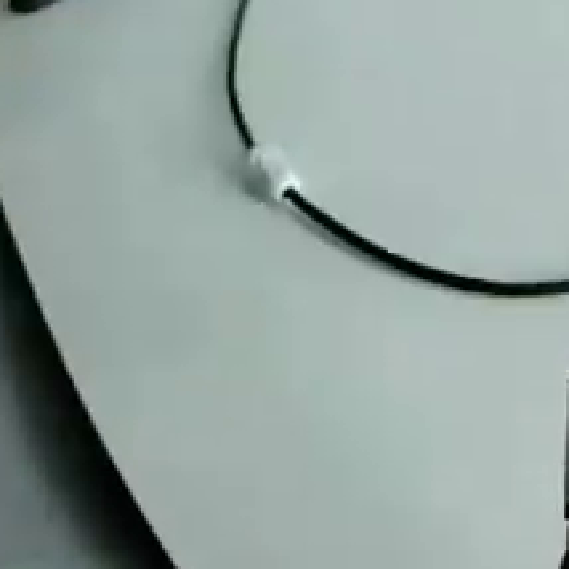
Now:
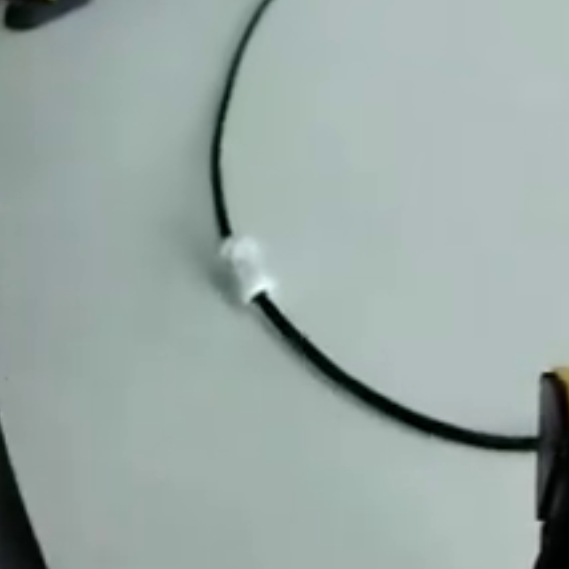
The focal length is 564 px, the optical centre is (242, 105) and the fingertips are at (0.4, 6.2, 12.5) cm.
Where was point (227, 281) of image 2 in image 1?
[257, 183]
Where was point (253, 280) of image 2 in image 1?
[282, 178]
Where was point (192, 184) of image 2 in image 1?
[212, 111]
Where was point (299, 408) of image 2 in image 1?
[333, 277]
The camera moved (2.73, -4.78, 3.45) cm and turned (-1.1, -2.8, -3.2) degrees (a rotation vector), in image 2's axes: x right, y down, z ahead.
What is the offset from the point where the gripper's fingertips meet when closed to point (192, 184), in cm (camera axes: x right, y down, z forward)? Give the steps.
Match in image 1: (212, 111)
Lens distortion: small
Corrected for the turn = (212, 111) rotated by (1.1, 2.8, 3.2) degrees = (240, 99)
Disparity in y = 99 − 184 = -85 px
Pixels from centre = 99 − 105 = -6 px
Depth = (focal length × move down − pixels from centre × move ahead) ÷ disparity = (564 × (-4.78) − (-6) × 3.45) ÷ (-85) = (-2695.92 − (-20.7)) ÷ (-85) = -2675.22 ÷ (-85) = 31.5 cm
Right of the camera = (x − centre x) × depth ÷ focal length = (192 − 242) × 31.5 ÷ 564 = -2.8 cm
Down from the camera = (y − centre y) × depth ÷ focal length = (184 − 105) × 31.5 ÷ 564 = 4.4 cm
From the fingertips = (right, down, depth) − fingertips = (-2.8, 4.4, 31.5) − (0.4, 6.2, 12.5) = (-3.2, -1.8, 19.0) cm
Between the fingers? no
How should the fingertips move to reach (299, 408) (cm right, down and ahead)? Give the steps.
Match in image 1: (333, 277)
Lens distortion: too large to triangulate
Depth by eye ≈ 20.5 cm
Right of the camera ≈ 2.3 cm
Down from the camera ≈ 12.3 cm
From the fingertips = (right, down, depth) − fingertips = (2.3, 12.3, 20.5) − (0.4, 6.2, 12.5) = (1.9, 6.1, 8.0) cm
Between the fingers? no
